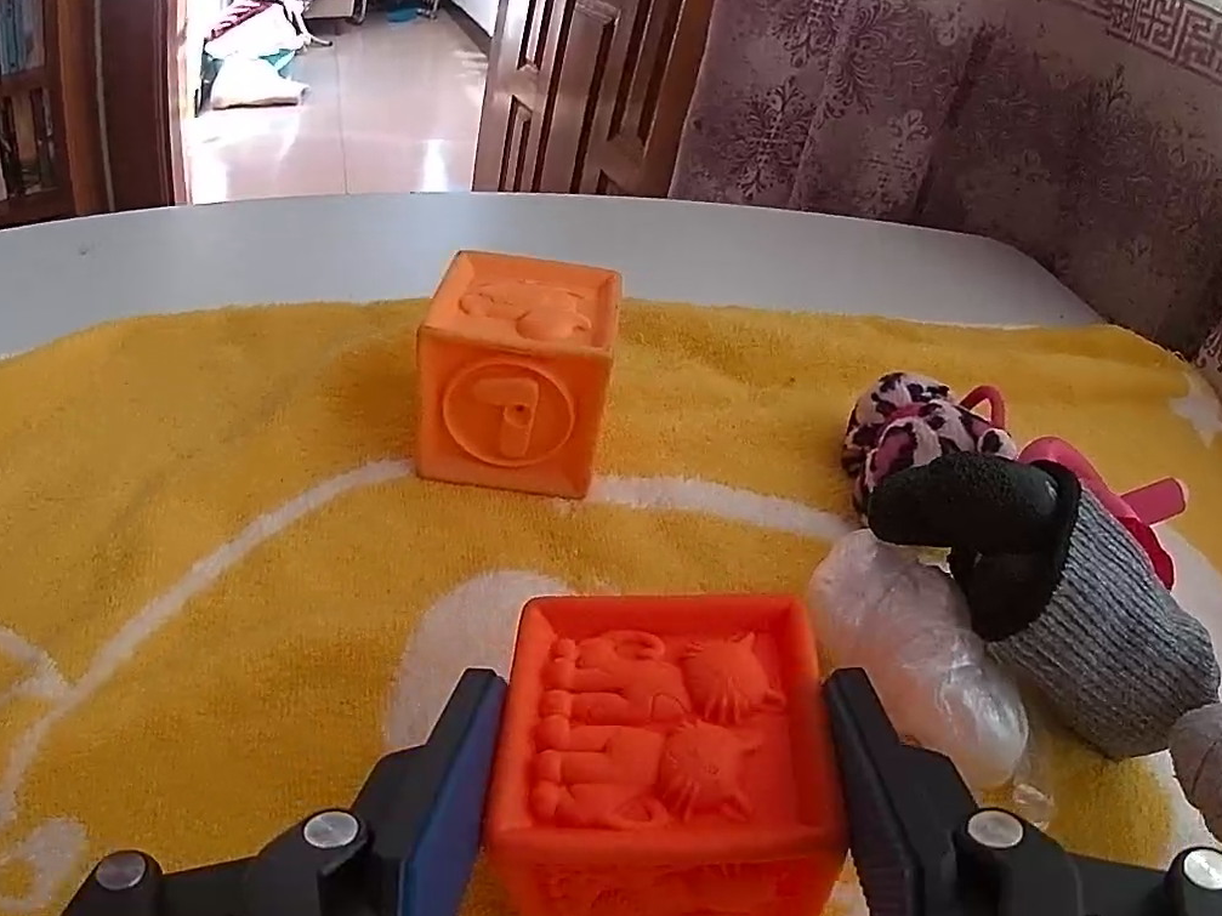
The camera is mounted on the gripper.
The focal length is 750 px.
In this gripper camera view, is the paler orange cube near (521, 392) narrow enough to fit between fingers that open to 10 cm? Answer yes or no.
Yes.

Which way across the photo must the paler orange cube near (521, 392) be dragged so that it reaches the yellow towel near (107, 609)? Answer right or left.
left

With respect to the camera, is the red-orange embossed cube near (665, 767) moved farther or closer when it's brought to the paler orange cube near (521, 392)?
farther

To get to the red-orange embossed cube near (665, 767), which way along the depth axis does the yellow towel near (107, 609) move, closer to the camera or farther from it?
closer

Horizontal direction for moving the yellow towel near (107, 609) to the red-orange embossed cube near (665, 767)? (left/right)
right

